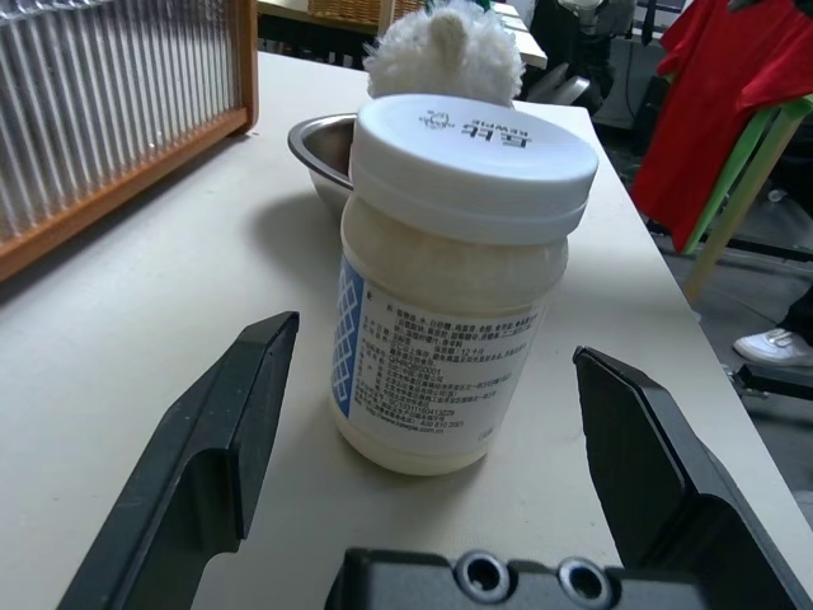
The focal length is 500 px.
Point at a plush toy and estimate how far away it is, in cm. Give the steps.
Pixel: (452, 47)
Edge pixels: (376, 46), (518, 55)
Size in pixels = sqrt((518 - 376)^2 + (55 - 46)^2) = 142 px
Actual size ≈ 6.9 cm
Distance = focal length * actual size / size in pixels = 500 * 6.9 / 142 = 24.3 cm
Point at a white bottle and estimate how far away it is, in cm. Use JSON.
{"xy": [466, 202], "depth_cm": 10.7}
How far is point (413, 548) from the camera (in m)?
0.143
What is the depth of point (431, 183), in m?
0.107
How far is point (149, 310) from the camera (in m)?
0.207
